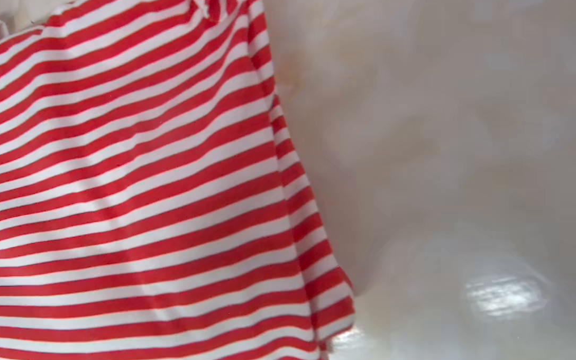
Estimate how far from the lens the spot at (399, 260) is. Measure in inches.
5.8 inches.

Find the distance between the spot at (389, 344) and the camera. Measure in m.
0.150 metres.

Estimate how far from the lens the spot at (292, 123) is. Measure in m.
0.149 metres.

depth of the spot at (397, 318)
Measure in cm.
14.8 centimetres.

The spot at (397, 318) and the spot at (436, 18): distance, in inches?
4.0 inches.

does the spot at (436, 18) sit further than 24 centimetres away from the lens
No.

